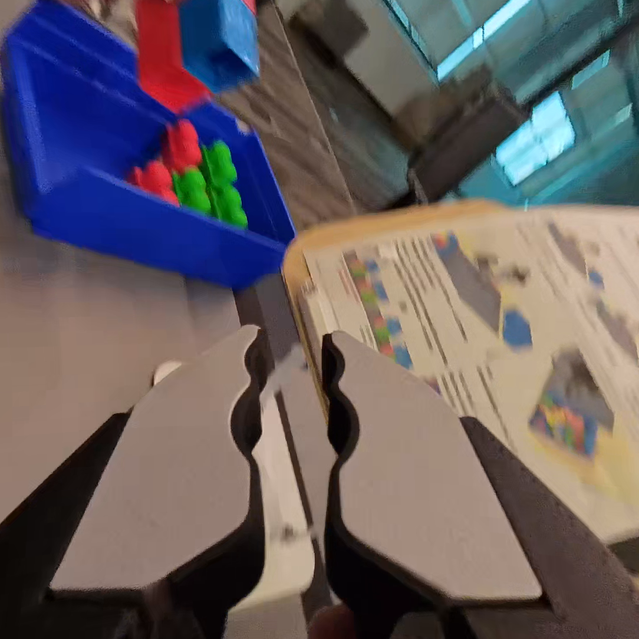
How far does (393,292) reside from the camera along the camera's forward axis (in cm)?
40.7

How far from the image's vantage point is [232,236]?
19.99 inches

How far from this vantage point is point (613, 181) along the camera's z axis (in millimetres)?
5229

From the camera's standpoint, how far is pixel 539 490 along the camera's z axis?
7.9cm

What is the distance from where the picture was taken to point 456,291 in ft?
1.358

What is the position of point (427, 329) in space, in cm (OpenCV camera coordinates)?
(8.6, 1.1, 39.1)

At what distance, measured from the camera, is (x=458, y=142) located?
1370 mm

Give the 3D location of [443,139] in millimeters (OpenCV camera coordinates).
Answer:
(351, -505, 1441)

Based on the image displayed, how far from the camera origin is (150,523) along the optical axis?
0.069 m

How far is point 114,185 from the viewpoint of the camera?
0.393m

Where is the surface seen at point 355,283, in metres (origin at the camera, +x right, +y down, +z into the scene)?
(0.030, -0.027, 0.411)

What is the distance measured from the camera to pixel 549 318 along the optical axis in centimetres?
41.0
